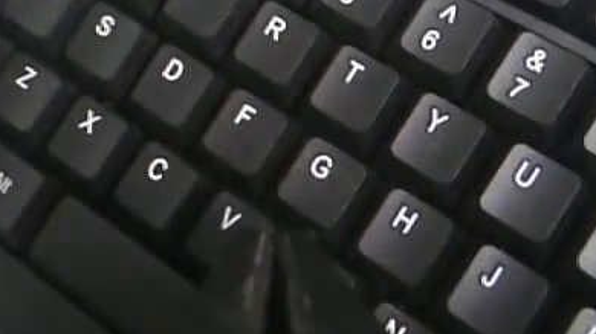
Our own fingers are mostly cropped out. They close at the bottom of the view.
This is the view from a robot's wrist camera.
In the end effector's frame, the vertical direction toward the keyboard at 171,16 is up.
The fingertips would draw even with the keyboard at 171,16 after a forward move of 0.06 m.
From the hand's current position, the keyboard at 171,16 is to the left.
